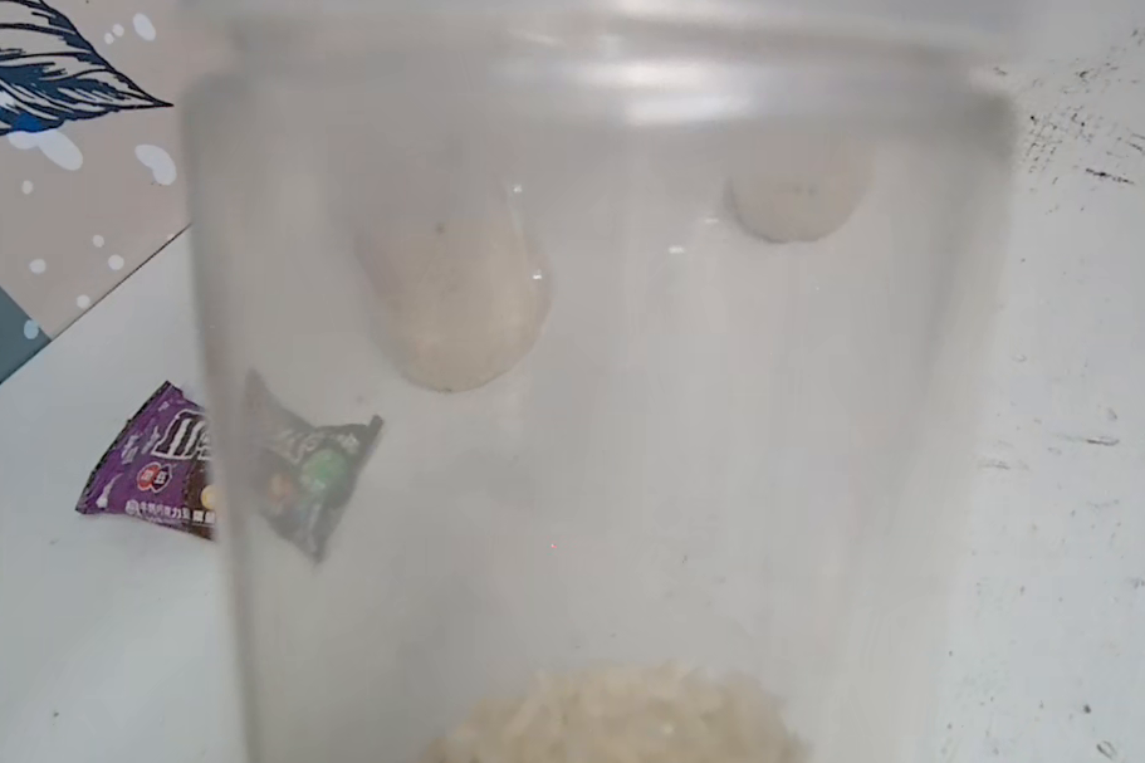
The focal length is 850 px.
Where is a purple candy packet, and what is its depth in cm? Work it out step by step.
Location: (152, 472)
Edge pixels: (145, 519), (172, 383)
Size in the image = √((172 - 145)² + (519 - 383)²) = 139 px
Actual size ≈ 6.2 cm
Distance from the camera = focal length · actual size / size in the image = 850 · 6.2 / 139 = 37.9 cm
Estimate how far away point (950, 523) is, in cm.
25.5
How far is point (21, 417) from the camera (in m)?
0.429
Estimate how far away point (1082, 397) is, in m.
0.276
